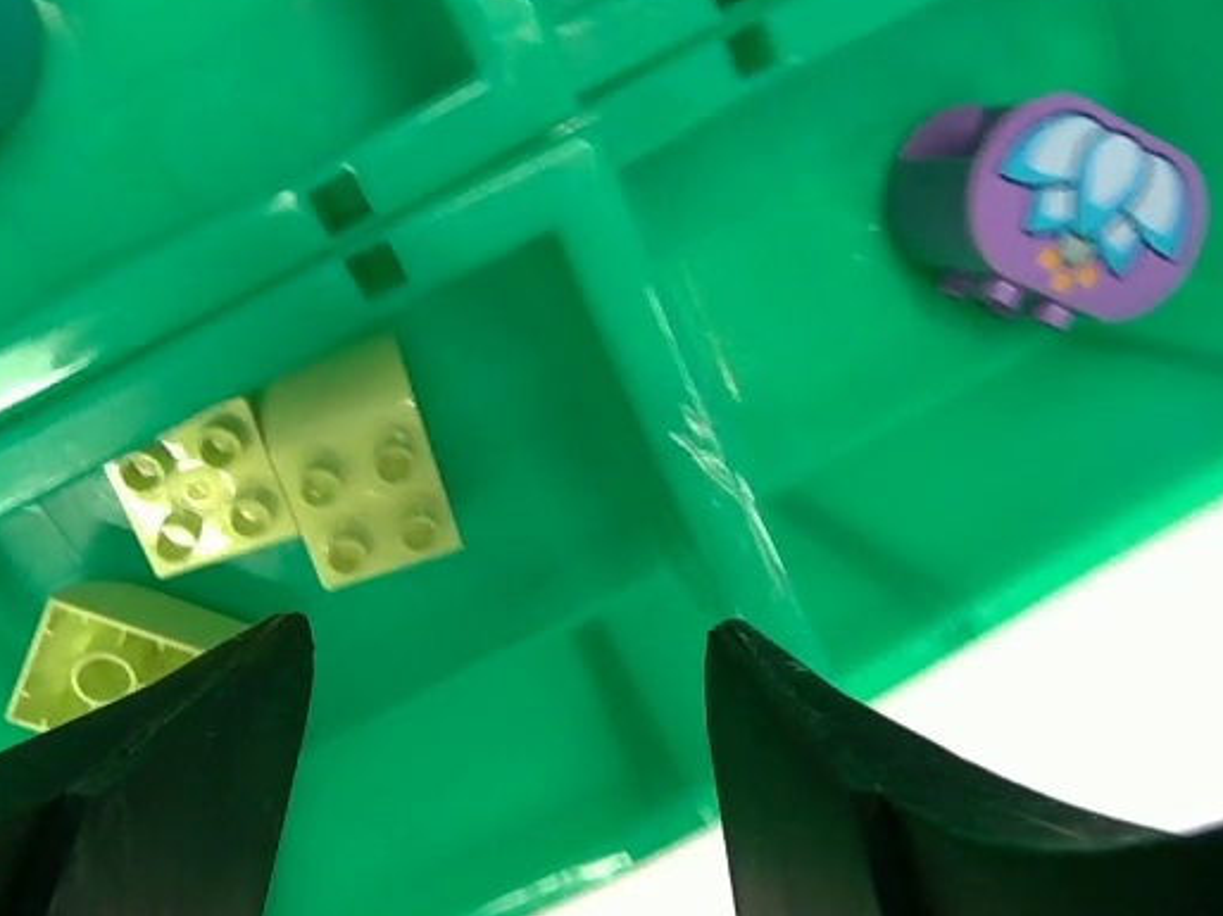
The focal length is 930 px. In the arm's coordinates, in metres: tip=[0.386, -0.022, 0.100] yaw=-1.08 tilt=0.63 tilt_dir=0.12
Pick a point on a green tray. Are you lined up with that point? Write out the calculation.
Green tray: pixel (584, 170)
Going straight down, the gripper lands at: (445, 532)
Error right in the image ≈ 0.011 m
Error up in the image ≈ 0.070 m
Image right, in the arm's axes = (cos(yaw), sin(yaw)) = (cos(-1.08), sin(-1.08)) = (0.471, -0.882)
Image up, in the arm's axes = (-sin(yaw), cos(yaw)) = (0.882, 0.471)
Move = error right · image right + error up · image up = 0.011 · (0.471, -0.882) + 0.070 · (0.882, 0.471) = (0.067, 0.023) m
Target = tip + move = (0.386, -0.022) + (0.067, 0.023) = (0.453, 0.001) m
Length of the move = √(0.067² + 0.023²) = 0.071 m
Lined up (within 0.02 m)? 0.071 ≥ 0.02, so no
